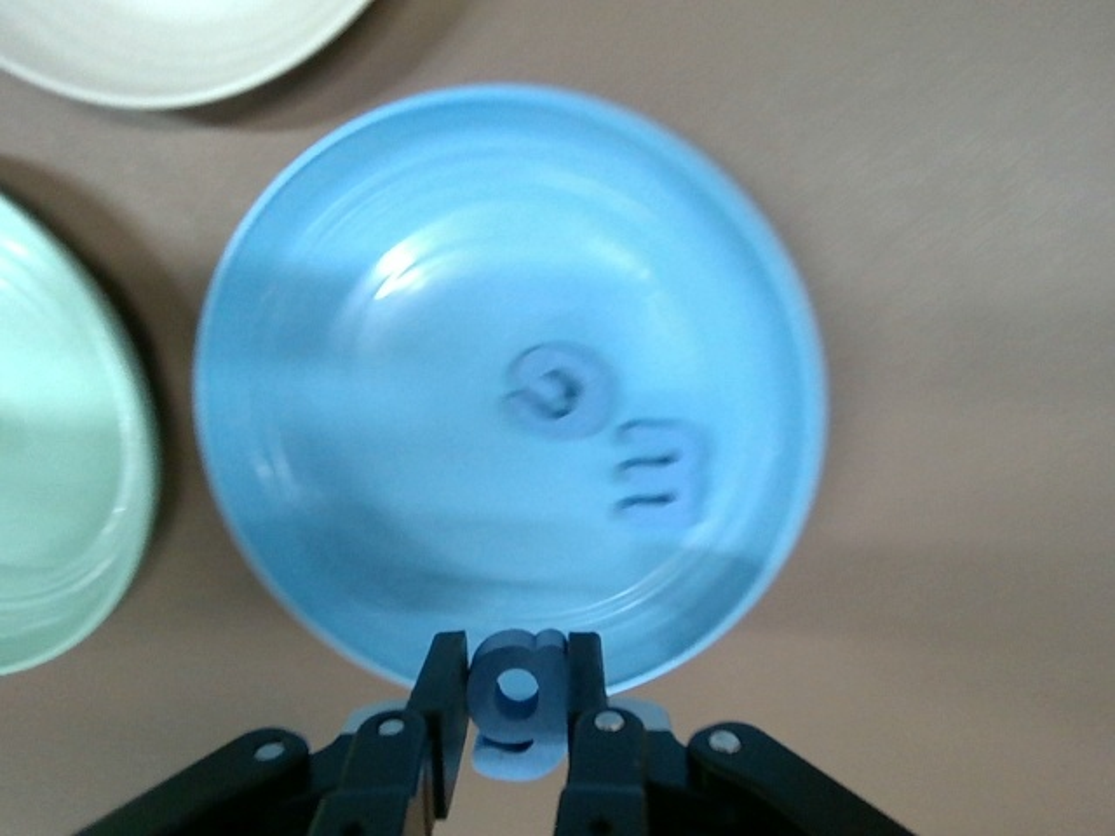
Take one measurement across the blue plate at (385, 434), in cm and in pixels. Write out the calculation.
Physical size ≈ 20.2 cm
Edges: (193, 375), (827, 401)
Size in the image = √((827 - 193)² + (401 - 375)²) = 635 px
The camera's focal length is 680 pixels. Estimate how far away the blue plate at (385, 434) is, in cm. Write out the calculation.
Distance = focal length × physical size / size in the image = 680 × 20.2 / 635 = 21.6 cm
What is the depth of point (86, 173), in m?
0.23
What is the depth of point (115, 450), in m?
0.24
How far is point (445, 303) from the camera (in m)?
0.22
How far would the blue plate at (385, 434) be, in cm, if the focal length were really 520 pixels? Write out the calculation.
Distance = focal length × physical size / size in the image = 520 × 20.2 / 635 = 16.5 cm
